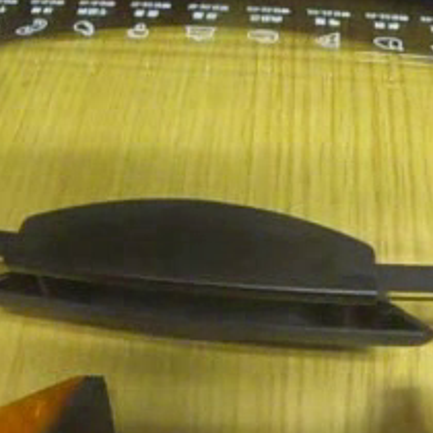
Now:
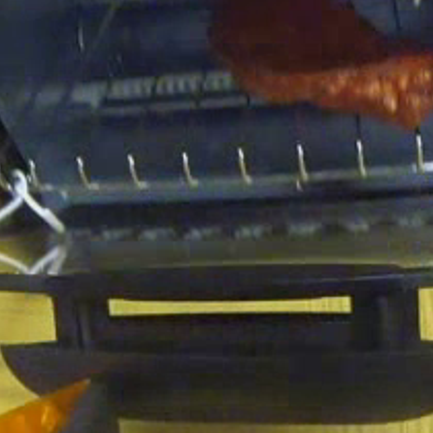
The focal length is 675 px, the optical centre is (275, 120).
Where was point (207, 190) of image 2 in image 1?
out of view
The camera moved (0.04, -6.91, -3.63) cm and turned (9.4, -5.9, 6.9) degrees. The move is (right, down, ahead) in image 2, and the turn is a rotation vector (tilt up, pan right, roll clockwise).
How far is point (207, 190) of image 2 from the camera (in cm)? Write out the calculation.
Match in image 1: out of view, so can't triangulate
Estimated depth ≈ 30.0 cm
